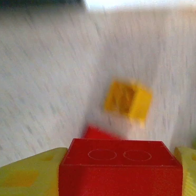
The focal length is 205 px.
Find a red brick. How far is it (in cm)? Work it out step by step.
Position in the image: (120, 174)
Opposite edges: (59, 174), (182, 174)
Size in pixels = 182 - 59 = 123 px
Real size ~ 4.4 cm
Distance = focal length * real size / size in pixels = 205 * 4.4 / 123 = 7.3 cm
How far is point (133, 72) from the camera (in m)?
0.207
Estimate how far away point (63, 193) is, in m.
0.071
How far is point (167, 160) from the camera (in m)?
0.081
